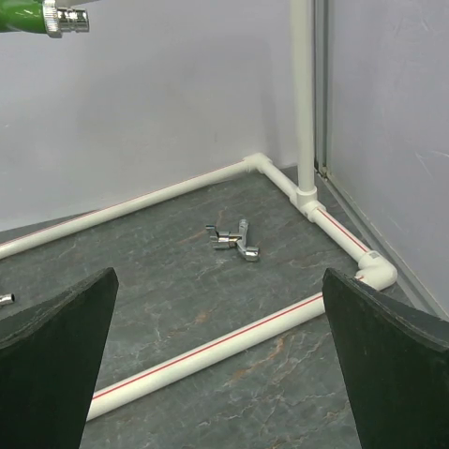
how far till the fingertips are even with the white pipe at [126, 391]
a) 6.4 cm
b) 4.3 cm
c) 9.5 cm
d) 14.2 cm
b)
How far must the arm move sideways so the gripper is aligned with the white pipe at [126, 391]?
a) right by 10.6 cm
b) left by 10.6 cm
b)
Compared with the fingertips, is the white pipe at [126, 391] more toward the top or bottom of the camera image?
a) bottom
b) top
a)
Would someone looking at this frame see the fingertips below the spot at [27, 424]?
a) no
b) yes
a)
